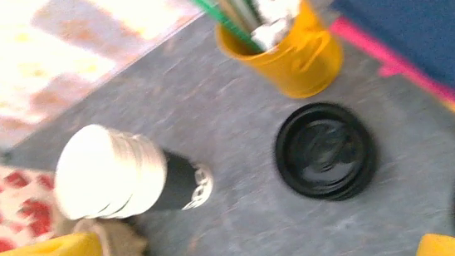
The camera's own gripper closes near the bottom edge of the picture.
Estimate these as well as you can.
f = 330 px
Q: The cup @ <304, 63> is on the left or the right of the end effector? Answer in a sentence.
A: Relative to my fingers, the cup @ <304, 63> is on my right.
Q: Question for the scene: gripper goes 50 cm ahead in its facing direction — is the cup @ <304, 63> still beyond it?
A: no
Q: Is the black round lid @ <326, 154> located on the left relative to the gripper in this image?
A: no
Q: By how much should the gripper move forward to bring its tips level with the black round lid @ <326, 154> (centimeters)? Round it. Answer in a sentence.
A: Projected onto the approach axis, the distance from the fingertips to the black round lid @ <326, 154> comes to 20 cm.
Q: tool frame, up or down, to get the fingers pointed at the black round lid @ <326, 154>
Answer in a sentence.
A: To aim directly at the black round lid @ <326, 154>, the end effector must shift, in its own frame, down.
